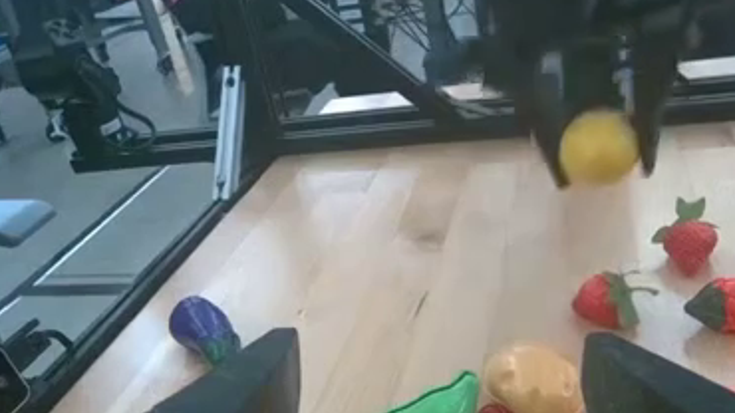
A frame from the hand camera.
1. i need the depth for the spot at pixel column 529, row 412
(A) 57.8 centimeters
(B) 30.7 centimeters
(B) 30.7 centimeters
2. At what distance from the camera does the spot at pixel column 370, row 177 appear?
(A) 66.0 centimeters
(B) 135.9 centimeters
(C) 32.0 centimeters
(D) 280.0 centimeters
(A) 66.0 centimeters
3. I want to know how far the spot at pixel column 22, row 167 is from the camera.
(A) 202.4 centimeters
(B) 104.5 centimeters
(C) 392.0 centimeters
(C) 392.0 centimeters
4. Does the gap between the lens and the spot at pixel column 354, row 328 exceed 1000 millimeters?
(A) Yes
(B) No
(B) No
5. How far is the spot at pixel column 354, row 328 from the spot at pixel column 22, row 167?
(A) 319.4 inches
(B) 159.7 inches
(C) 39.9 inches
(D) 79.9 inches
(B) 159.7 inches
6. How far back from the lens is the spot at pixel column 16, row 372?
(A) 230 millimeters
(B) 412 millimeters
(B) 412 millimeters
